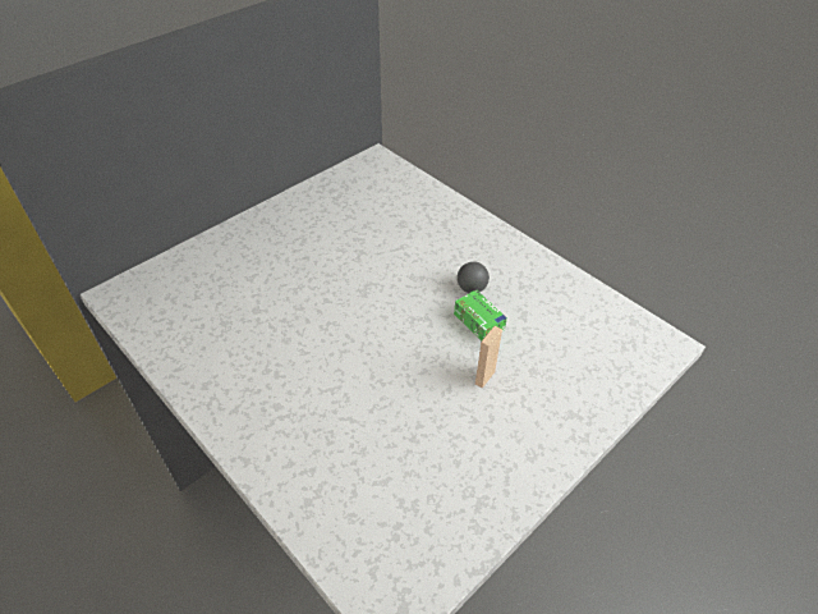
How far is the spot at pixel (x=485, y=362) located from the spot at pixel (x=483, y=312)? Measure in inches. 5.4
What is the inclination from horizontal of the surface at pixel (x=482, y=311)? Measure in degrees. 0
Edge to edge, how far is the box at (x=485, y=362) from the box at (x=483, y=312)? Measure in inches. 2.1
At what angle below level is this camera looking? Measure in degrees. 47
